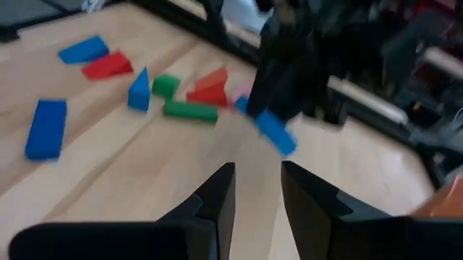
Reading the scene right to left like a line of text, which comes first, the small blue block at pixel 90,50 or the green block at pixel 166,83?
The green block.

If the column index for the small blue block at pixel 90,50 were accidentally copied from the green block at pixel 166,83, would it be too small or too large, with columns numbered left to right?
Too large.

